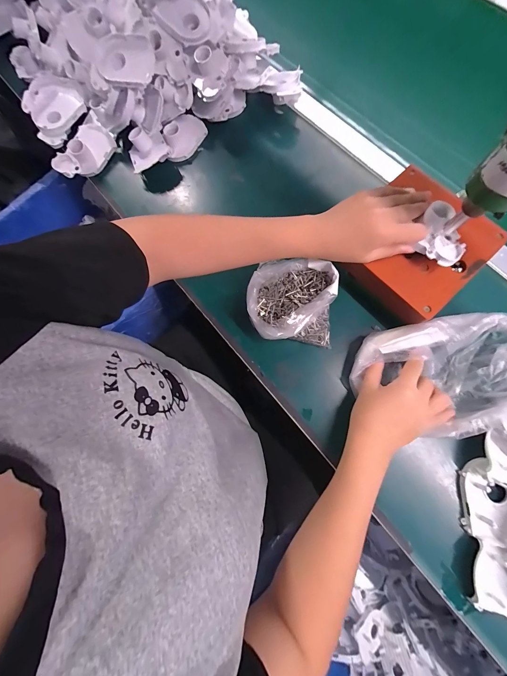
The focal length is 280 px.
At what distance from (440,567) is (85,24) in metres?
0.88

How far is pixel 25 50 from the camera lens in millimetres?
474

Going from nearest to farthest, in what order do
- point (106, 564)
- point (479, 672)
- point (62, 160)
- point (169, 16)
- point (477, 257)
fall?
point (106, 564)
point (477, 257)
point (169, 16)
point (62, 160)
point (479, 672)

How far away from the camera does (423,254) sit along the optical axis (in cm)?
31.0

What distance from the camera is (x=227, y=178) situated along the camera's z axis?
0.45 metres

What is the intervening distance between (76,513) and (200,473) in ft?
0.33

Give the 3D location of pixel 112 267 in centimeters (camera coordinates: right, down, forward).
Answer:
(-13.4, -7.0, 26.7)

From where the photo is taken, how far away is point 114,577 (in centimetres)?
19.6

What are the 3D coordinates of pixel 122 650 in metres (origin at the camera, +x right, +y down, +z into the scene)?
(-0.070, 0.165, 0.170)

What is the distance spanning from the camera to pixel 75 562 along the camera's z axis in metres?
0.19

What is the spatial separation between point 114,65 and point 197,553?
626mm

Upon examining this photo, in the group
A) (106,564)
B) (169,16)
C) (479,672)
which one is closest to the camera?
(106,564)

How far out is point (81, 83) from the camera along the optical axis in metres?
0.46

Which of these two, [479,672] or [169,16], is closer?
[169,16]

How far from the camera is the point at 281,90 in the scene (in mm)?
415

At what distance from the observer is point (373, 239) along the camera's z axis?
0.28 meters

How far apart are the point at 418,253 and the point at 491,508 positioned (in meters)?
0.30

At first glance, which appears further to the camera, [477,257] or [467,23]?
[467,23]

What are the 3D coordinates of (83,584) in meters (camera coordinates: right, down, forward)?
(-0.097, 0.139, 0.179)

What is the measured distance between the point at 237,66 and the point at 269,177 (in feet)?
0.55

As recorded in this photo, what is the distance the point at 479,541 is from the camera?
0.32 m

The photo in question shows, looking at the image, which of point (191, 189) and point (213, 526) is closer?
point (213, 526)

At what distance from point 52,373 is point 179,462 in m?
0.13
